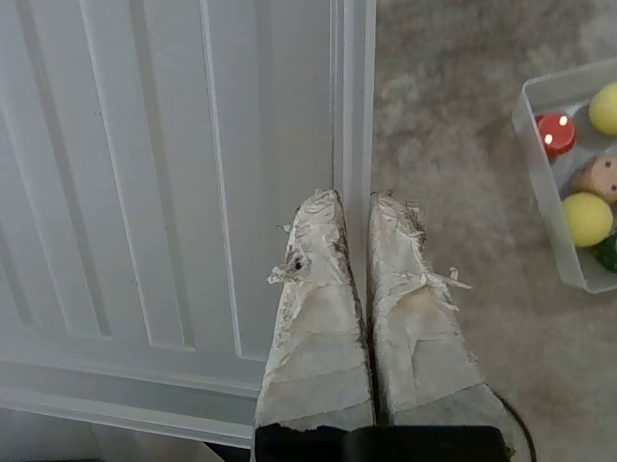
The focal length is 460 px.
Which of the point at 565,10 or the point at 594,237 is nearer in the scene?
the point at 594,237

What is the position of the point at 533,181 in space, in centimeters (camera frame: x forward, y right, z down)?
(60.1, 29.5, -6.5)

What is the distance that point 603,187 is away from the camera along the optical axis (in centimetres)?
55.4

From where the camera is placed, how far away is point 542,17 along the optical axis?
2.097 feet

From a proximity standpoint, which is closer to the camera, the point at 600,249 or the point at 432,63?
the point at 600,249

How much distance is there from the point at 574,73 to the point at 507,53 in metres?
0.111

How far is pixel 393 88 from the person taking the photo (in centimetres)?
64.8

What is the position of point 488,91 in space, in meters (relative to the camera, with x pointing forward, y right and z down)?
(0.633, 0.248, -0.192)

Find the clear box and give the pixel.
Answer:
[544,183]

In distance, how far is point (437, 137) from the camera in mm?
633

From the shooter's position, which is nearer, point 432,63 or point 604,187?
point 604,187

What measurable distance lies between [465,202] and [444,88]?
16.3cm

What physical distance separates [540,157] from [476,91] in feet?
0.456

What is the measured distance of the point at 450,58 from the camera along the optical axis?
64.5 centimetres

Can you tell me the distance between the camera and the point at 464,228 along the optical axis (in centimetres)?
61.4

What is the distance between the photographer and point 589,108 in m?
0.601

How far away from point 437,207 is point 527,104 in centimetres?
16.6

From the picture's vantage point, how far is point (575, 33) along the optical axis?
2.073 ft
